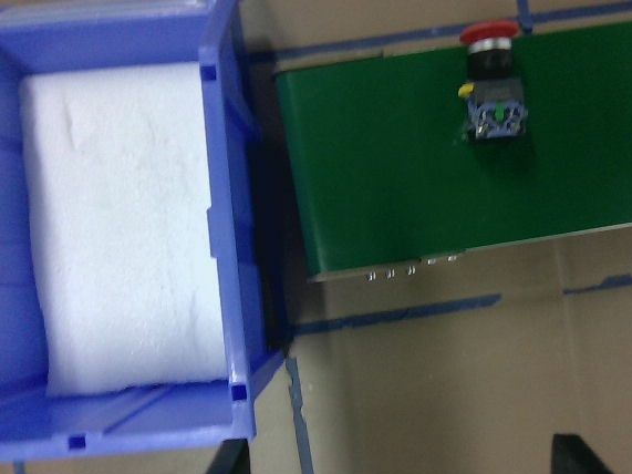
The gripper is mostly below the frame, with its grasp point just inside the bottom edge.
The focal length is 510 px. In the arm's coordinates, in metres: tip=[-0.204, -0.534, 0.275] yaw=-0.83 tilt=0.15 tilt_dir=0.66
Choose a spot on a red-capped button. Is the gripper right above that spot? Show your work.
Red-capped button: at (498, 28)
Where the gripper would land: (371, 346)
Error right in the image ≈ 0.095 m
Error up in the image ≈ 0.234 m
Image right, in the arm's axes = (cos(yaw), sin(yaw)) = (cos(-0.83), sin(-0.83)) = (0.675, -0.738)
Image up, in the arm's axes = (-sin(yaw), cos(yaw)) = (0.738, 0.675)
Move = error right · image right + error up · image up = 0.095 · (0.675, -0.738) + 0.234 · (0.738, 0.675) = (0.237, 0.088) m
Target = tip + move = (-0.204, -0.534) + (0.237, 0.088) = (0.033, -0.446) m
Distance to move = √(0.237² + 0.088²) = 0.253 m
Lined up (within 0.02 m)? 0.253 ≥ 0.02, so no
